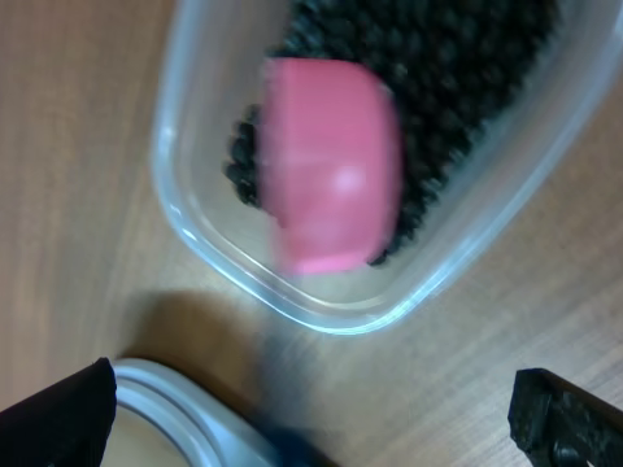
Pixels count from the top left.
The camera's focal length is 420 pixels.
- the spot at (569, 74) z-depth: 6.4 inches
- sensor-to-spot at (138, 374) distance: 12.7 inches
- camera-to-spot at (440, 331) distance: 9.0 inches
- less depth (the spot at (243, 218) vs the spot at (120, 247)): The spot at (243, 218)
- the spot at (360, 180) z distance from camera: 5.9 inches
